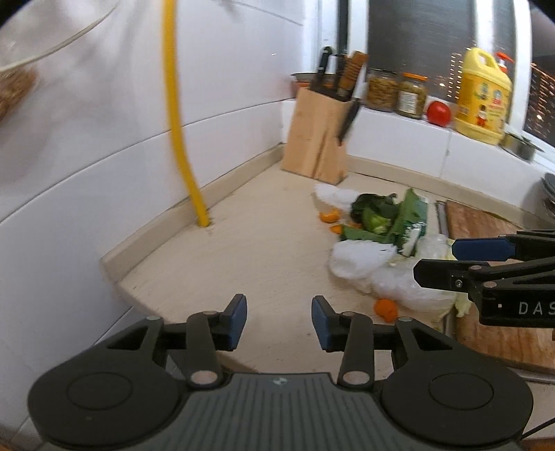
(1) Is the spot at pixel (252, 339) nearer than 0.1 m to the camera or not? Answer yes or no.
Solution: No.
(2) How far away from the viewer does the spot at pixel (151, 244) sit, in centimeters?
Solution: About 37.8 cm.
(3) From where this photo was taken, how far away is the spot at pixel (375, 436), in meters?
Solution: About 0.038 m.
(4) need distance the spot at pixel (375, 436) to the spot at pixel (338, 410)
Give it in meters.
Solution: About 0.011 m.
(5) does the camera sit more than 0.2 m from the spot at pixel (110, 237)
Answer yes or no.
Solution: Yes.
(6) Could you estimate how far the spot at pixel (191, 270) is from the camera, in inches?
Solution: About 14.0 in.
